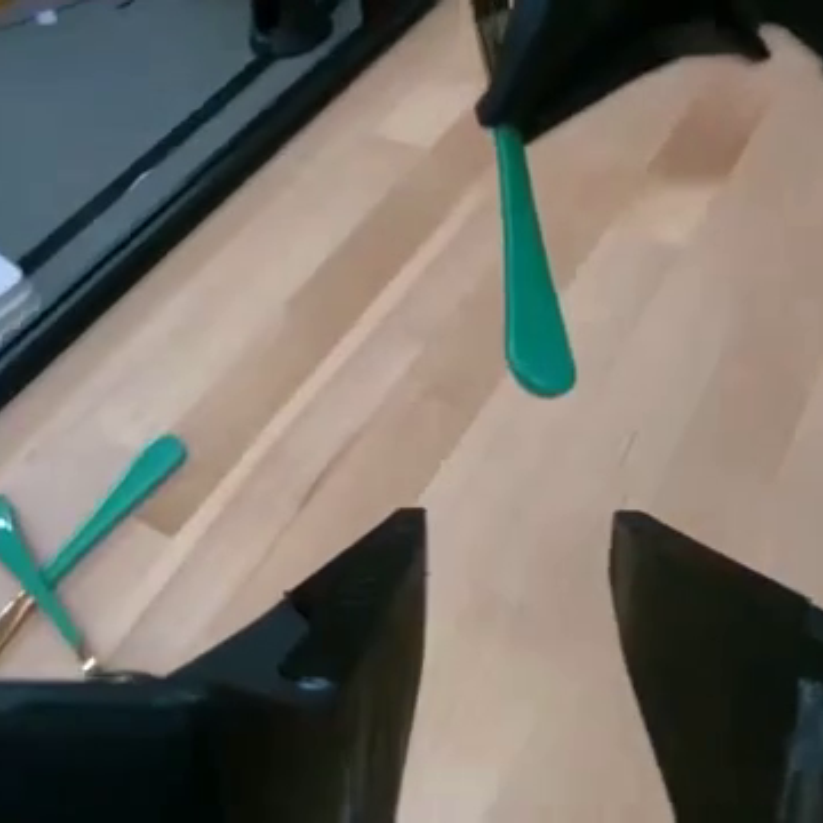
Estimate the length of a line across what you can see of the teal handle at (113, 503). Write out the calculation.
Physical size ≈ 8.8 cm
Endpoints: (44, 570), (180, 441)
Size in the image = √((180 − 44)² + (570 − 441)²) = 187 px
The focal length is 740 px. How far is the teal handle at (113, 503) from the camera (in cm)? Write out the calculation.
Depth = focal length × physical size / size in the image = 740 × 8.8 / 187 = 34.8 cm
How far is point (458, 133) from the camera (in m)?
0.518
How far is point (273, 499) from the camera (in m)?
0.365
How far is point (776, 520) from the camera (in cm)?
33.1
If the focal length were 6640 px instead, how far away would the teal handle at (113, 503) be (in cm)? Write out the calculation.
Depth = focal length × physical size / size in the image = 6640 × 8.8 / 187 = 312.5 cm
